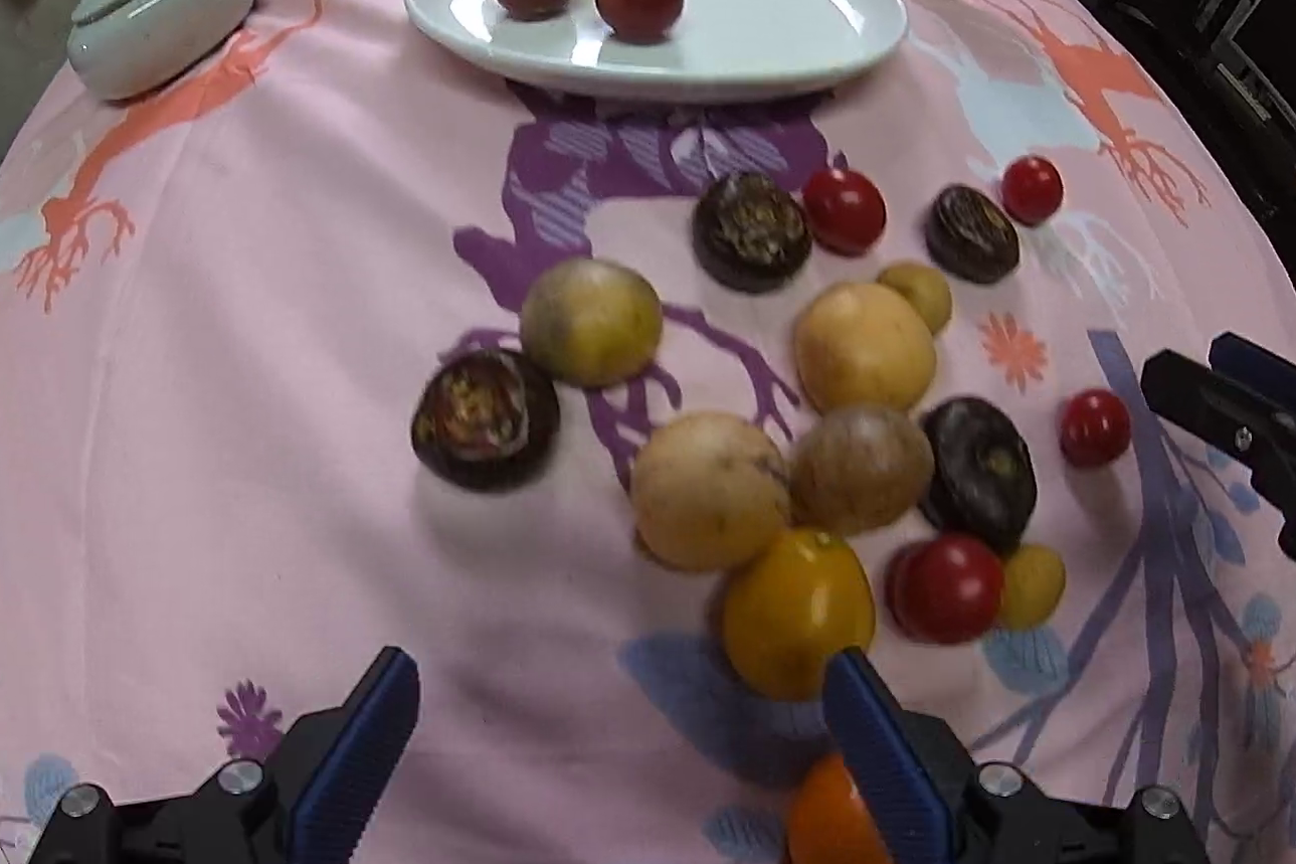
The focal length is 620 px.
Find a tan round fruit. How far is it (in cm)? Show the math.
Pixel: (710, 496)
Edges: (698, 413), (720, 569)
Size in the image = √((720 - 698)² + (569 - 413)²) = 158 px
Real size ≈ 3.8 cm
Distance from the camera = focal length × real size / size in the image = 620 × 3.8 / 158 = 14.9 cm
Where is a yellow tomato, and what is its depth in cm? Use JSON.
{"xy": [799, 605], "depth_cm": 13.6}
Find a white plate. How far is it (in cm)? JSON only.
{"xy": [788, 10], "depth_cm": 25.3}
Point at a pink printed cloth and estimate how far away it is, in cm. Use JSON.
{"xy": [163, 514], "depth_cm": 16.9}
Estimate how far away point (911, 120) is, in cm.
23.4
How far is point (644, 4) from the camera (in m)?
0.211
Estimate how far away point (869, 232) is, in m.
0.192
